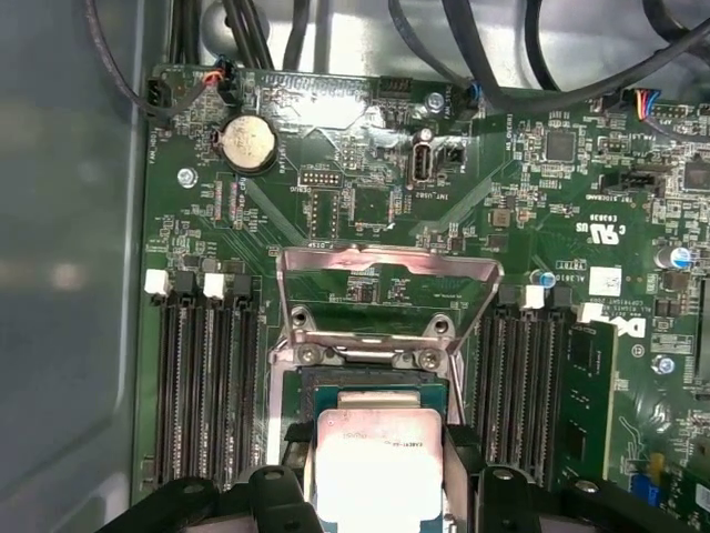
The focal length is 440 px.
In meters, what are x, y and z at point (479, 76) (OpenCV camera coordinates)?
(0.041, -0.065, 0.144)

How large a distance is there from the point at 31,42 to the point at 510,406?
19.4 centimetres

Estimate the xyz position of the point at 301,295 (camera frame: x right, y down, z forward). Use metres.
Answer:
(-0.021, 0.009, 0.174)

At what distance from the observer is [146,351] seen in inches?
6.72

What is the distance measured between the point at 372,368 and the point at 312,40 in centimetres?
13.9

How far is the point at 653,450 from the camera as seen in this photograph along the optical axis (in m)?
0.18

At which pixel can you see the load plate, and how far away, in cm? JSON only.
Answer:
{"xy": [383, 273], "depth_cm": 17.5}

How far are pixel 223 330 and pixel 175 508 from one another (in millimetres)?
83

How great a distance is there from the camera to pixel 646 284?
179mm

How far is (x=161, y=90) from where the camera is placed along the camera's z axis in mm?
161

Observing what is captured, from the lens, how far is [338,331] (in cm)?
17.4

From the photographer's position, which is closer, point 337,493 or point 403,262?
point 337,493

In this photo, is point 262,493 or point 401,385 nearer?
point 262,493

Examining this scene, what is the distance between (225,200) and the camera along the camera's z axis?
0.17m

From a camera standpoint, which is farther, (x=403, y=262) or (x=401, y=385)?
(x=403, y=262)

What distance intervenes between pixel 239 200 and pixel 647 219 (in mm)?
166

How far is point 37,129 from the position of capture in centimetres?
11.3

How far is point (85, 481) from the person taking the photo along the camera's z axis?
0.479 feet
